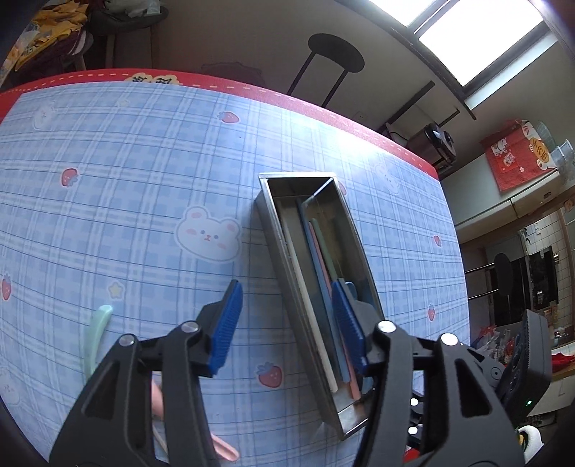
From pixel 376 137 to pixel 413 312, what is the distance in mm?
355

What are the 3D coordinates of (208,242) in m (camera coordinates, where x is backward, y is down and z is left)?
(-0.208, 0.011, 0.077)

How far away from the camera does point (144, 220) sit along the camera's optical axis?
18.6 cm

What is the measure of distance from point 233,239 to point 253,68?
3.360 ft

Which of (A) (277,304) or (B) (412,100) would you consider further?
(B) (412,100)

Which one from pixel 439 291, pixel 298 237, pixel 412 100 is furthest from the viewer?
pixel 412 100

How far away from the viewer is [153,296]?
16.8 cm

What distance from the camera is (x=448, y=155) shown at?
0.939 meters

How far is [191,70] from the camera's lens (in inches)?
31.29

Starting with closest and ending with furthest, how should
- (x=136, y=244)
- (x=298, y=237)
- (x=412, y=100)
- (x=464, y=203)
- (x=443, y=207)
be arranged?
(x=136, y=244) → (x=298, y=237) → (x=443, y=207) → (x=412, y=100) → (x=464, y=203)

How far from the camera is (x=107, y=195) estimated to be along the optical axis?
0.173 metres

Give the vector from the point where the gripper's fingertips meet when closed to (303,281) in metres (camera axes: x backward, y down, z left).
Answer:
(-0.102, 0.019, -0.017)

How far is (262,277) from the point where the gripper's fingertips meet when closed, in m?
0.093

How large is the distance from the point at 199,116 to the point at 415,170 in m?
0.469

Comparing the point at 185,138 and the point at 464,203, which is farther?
the point at 464,203

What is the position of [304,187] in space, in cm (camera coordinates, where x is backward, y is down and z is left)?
(-25.3, -5.1, -2.0)

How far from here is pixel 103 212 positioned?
16.7 centimetres

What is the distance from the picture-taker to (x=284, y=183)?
232 millimetres

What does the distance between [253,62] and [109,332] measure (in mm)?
1126

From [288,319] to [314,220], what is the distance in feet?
0.393

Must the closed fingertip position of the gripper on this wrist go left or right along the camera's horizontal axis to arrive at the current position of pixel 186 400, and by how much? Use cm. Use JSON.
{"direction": "left", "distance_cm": 2.7}

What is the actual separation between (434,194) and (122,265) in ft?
2.015

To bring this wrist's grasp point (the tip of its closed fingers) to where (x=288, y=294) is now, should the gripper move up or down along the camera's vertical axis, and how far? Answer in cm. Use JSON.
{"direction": "down", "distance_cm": 2.5}

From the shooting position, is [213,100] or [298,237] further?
[213,100]

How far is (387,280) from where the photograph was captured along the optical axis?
0.290 m

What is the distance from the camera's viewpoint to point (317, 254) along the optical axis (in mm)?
251

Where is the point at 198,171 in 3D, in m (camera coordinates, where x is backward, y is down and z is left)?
(-0.229, -0.067, 0.099)
